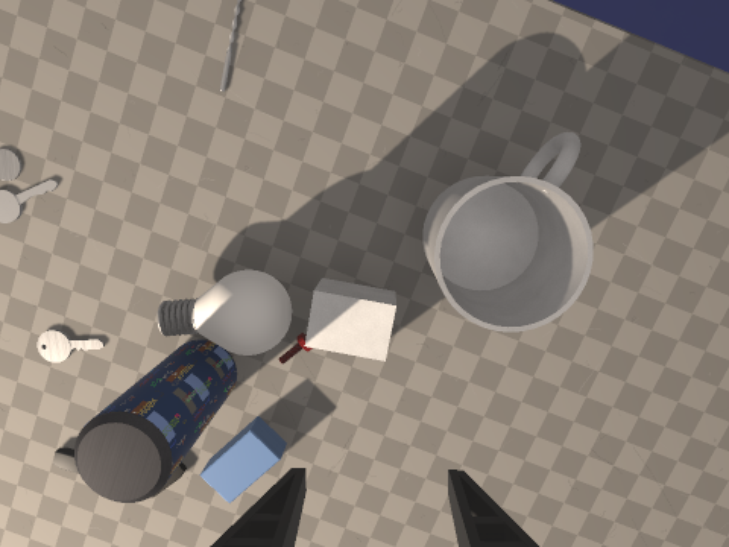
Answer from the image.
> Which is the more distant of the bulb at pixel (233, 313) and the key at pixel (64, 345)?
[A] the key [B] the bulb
A
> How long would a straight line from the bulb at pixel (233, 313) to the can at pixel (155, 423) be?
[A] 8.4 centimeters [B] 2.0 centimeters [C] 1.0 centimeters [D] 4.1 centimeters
A
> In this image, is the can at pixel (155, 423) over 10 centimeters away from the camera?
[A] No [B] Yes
B
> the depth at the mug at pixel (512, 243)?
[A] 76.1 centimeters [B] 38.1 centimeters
B
